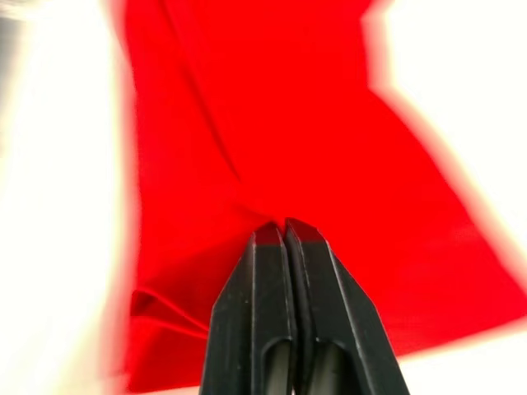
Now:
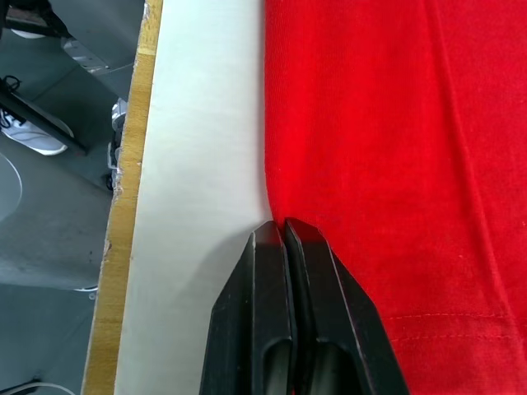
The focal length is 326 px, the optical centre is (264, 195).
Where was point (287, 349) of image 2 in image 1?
on the gripper
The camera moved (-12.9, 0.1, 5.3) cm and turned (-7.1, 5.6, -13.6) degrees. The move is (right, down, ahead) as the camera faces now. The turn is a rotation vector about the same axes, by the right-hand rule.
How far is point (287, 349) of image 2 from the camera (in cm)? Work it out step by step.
Same point in image 1: it moves with the camera, so can't triangulate
Estimated depth ~ 5.8 cm
